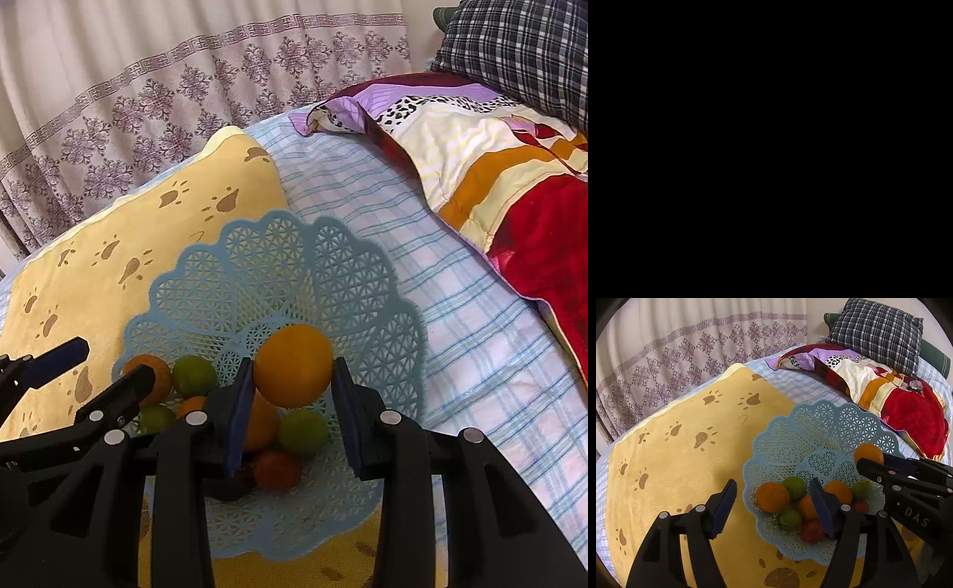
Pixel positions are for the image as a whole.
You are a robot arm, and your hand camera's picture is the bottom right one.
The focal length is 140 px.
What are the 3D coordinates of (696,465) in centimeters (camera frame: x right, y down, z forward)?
(-14.1, 3.7, 22.4)

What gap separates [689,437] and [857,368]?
1.524 ft

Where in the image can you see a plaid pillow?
[877, 331]

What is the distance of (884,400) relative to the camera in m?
0.22

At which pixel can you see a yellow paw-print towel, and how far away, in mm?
(685,454), 244 mm

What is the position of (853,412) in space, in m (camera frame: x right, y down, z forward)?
(0.122, -0.049, 0.179)

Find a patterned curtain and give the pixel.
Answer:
(685, 349)

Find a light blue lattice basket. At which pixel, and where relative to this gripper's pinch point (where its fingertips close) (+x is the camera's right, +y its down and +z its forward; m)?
(810, 434), offset (0.060, -0.052, 0.083)

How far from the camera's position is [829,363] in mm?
305

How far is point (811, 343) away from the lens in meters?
0.79

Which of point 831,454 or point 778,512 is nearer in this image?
point 778,512

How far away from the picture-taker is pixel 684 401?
36.9cm

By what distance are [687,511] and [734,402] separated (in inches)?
10.69

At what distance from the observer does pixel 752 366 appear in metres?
0.44

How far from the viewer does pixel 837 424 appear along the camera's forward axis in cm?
19.9

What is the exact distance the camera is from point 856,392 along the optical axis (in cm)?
27.1

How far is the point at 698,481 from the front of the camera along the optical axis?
204mm

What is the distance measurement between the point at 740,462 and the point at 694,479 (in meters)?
0.09

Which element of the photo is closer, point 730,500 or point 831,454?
point 730,500

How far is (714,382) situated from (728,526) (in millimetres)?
440

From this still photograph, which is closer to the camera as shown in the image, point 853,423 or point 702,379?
point 853,423
